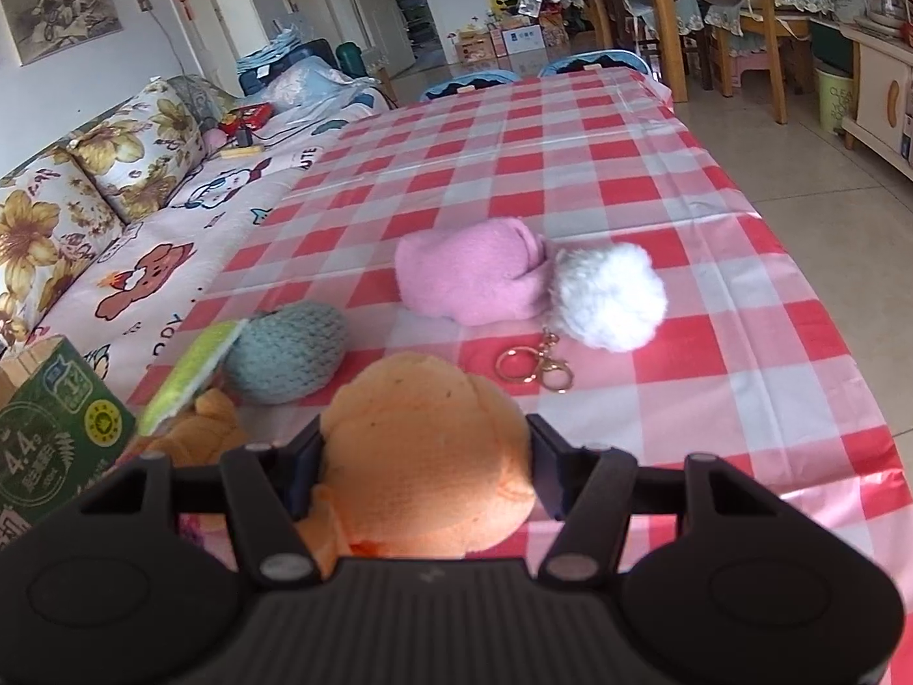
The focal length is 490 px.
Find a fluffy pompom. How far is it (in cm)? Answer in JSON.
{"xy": [609, 297], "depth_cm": 25.9}
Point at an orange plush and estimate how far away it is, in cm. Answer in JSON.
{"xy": [425, 458], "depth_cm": 11.5}
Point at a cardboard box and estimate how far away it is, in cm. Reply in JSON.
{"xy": [41, 429], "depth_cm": 27.3}
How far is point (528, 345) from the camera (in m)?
0.311
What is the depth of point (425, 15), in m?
4.668
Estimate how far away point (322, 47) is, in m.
1.883
